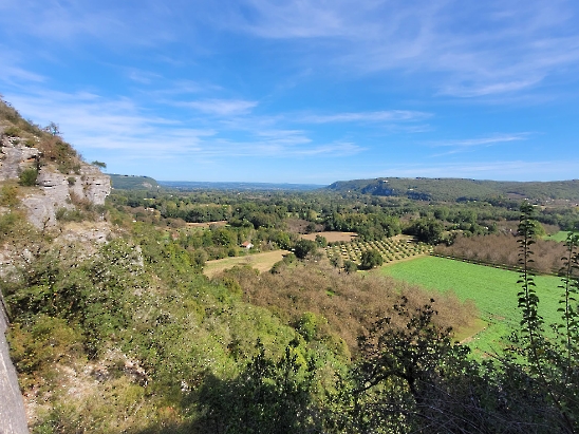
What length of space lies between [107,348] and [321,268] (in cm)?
3558

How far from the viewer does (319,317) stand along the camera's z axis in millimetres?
28736

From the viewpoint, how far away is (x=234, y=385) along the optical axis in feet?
27.7

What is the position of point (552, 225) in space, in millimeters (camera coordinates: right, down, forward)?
(36339, 1129, 38676)

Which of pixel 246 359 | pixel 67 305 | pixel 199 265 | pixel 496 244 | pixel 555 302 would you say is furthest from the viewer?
pixel 496 244

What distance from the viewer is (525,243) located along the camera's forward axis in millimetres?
4372

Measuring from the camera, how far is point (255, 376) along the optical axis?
25.9 ft

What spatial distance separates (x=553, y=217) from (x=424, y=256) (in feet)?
98.5

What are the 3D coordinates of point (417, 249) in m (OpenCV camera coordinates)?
(31.18, 7.68, 70.98)

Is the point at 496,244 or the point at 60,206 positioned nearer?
the point at 60,206

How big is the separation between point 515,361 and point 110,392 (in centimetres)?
1099

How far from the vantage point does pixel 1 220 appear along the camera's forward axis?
1271 cm

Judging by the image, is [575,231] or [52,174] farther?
[52,174]

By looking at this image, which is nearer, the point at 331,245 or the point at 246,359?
the point at 246,359

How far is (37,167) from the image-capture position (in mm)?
16324

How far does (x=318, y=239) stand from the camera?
78.1 meters

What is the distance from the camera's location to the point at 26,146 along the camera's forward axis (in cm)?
1673

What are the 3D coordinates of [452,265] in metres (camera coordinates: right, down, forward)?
(32.67, 9.50, 58.08)

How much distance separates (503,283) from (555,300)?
336 inches

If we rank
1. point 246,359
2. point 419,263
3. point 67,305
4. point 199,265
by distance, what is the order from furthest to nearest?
point 419,263 → point 199,265 → point 246,359 → point 67,305

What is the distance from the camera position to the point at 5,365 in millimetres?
8246

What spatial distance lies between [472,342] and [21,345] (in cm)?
3236

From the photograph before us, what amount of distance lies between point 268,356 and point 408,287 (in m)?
27.8
